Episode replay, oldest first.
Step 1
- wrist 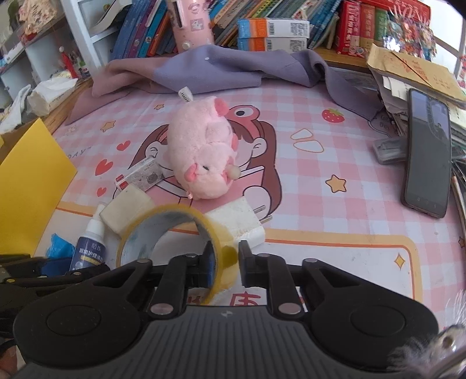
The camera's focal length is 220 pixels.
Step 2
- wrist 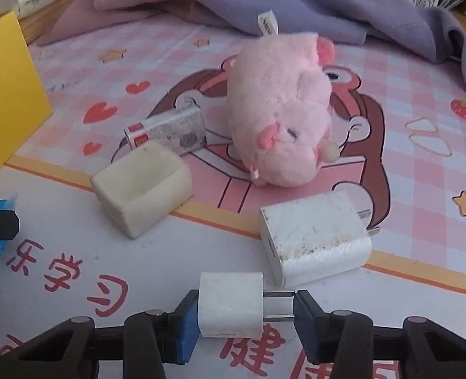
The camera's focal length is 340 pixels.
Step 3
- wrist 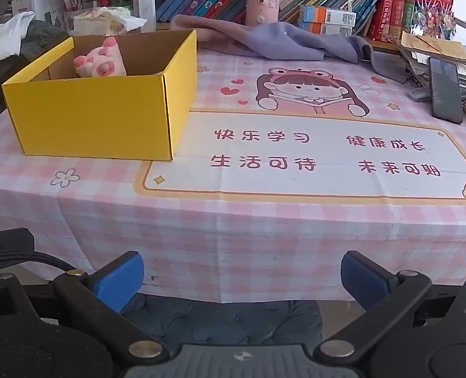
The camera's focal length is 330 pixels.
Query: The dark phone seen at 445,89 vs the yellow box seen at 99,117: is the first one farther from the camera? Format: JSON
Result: {"answer": true}
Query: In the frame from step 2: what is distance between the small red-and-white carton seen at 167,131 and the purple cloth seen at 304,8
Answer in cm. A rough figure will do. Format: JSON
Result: {"answer_cm": 24}
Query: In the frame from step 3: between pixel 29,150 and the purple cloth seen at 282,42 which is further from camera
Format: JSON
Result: {"answer": "purple cloth seen at 282,42"}
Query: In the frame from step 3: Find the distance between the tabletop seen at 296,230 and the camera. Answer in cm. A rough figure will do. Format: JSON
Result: {"answer_cm": 35}
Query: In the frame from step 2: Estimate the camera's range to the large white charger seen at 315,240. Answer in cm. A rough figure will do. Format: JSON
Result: {"answer_cm": 17}
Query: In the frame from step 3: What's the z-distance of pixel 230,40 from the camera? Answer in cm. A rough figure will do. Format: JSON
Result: {"answer_cm": 72}
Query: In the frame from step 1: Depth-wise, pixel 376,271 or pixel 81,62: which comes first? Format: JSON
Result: {"answer": "pixel 376,271"}
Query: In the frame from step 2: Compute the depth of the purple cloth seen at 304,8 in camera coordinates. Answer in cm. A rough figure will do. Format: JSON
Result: {"answer_cm": 35}
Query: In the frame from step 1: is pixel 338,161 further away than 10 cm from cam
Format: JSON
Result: {"answer": true}
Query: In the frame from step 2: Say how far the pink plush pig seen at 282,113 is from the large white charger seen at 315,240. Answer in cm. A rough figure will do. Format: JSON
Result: {"answer_cm": 8}
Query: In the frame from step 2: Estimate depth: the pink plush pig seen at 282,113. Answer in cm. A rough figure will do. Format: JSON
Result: {"answer_cm": 20}
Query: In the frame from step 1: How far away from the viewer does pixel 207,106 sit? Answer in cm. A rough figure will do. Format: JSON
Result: {"answer_cm": 20}
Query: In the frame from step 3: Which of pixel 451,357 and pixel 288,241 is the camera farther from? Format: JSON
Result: {"answer": "pixel 288,241"}
